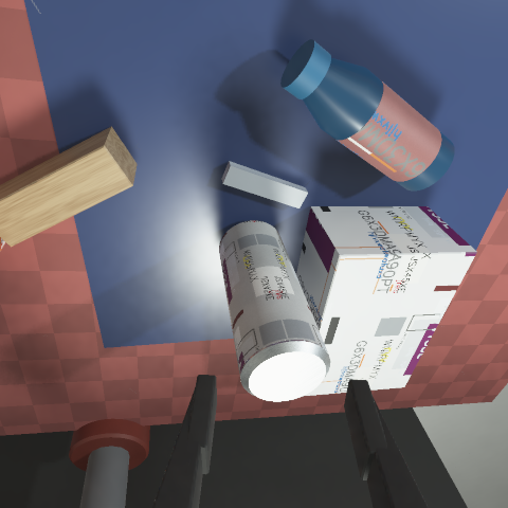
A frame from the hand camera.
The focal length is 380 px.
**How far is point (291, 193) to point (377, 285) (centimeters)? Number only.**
9.3

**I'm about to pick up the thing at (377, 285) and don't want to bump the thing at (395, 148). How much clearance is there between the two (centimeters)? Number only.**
2.7

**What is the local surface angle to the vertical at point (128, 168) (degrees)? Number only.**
1

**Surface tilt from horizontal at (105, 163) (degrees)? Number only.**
0

